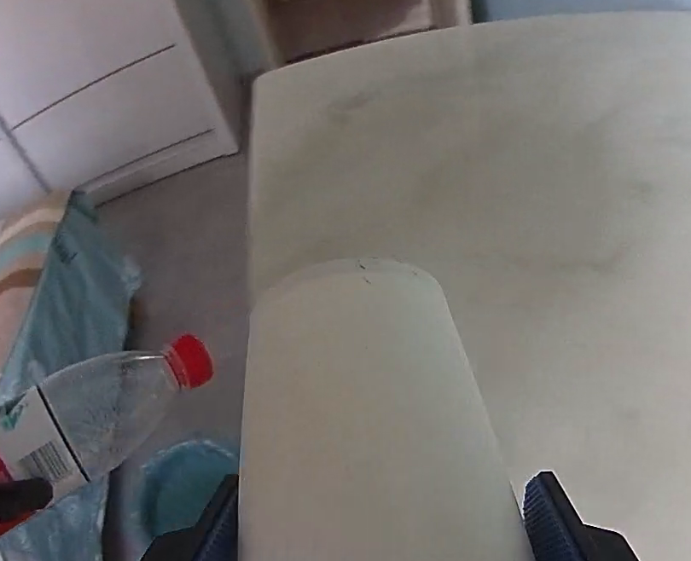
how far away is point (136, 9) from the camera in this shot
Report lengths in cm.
156.3 cm

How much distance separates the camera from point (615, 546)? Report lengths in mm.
74 mm

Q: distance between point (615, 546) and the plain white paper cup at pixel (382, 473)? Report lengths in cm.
4.5 cm

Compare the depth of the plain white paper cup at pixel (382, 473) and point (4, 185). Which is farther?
point (4, 185)

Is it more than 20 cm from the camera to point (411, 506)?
no

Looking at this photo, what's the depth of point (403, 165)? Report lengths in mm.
458 mm

